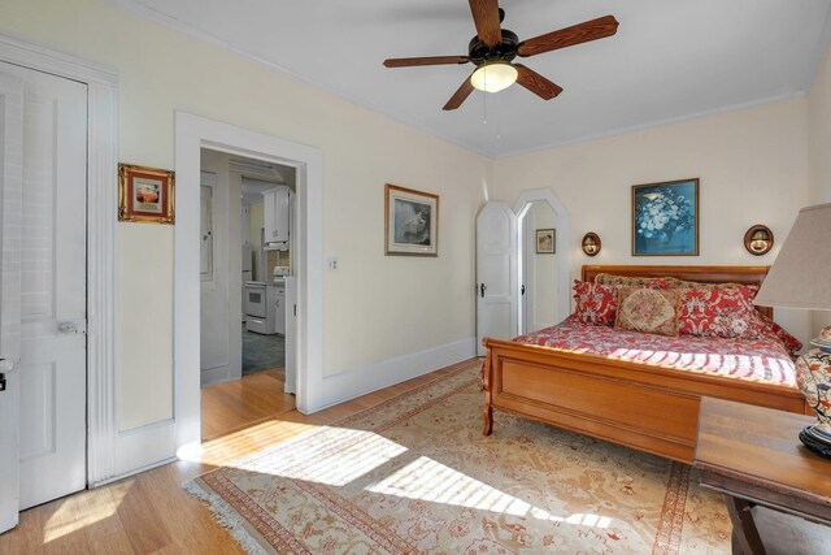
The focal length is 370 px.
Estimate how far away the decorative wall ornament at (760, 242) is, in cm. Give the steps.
Opposite edges: (758, 224), (758, 256)
Actual span ≈ 30.3 cm
Span in pixels = 256 - 224 = 32 px
Depth = focal length * actual span / span in pixels = 370 * 30.3 / 32 = 350.3 cm
